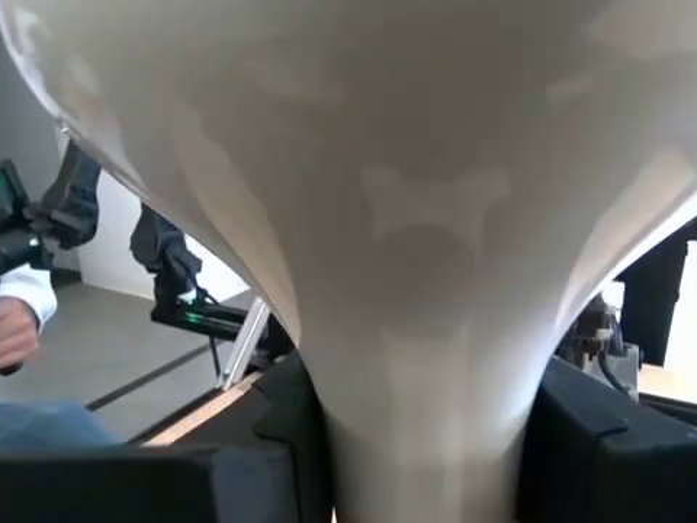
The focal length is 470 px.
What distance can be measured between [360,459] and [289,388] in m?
0.016

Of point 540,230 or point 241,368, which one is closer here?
point 540,230

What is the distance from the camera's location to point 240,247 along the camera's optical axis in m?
0.061

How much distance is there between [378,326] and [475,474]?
3.0 cm

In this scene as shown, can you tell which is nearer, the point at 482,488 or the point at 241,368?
the point at 482,488

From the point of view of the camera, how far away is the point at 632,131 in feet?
0.156

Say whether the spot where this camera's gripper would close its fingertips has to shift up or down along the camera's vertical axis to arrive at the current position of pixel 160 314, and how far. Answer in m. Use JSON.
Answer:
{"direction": "down", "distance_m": 0.065}

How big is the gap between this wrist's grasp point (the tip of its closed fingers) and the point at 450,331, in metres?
0.050

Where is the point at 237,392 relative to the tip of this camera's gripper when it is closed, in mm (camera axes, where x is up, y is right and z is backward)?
(-134, -143, -444)

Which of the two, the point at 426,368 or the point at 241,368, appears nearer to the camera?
the point at 426,368

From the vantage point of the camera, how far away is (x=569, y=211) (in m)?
0.052

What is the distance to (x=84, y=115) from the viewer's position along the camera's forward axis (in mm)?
57

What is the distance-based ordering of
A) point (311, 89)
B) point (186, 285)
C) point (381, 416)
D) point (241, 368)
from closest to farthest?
point (311, 89) < point (381, 416) < point (241, 368) < point (186, 285)

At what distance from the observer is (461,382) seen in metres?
0.064

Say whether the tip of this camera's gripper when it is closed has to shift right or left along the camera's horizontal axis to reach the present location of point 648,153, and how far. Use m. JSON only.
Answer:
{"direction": "right", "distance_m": 0.017}

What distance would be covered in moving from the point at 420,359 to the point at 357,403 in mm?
12

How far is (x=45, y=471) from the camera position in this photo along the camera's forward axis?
36mm

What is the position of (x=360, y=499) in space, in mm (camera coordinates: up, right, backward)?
(-38, 2, -76)

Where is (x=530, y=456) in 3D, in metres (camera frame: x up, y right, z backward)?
(-0.031, 0.029, -0.074)

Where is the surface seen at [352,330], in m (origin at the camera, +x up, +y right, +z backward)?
(-0.009, 0.001, -0.062)

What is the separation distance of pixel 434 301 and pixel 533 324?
15 millimetres

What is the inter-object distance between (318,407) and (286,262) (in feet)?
0.084

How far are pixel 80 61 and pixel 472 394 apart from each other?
0.063 metres

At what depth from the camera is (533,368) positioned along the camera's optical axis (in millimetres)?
66

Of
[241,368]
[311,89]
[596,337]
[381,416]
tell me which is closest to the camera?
[311,89]

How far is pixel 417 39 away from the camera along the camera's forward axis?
0.044 m

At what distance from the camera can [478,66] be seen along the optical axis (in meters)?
0.044
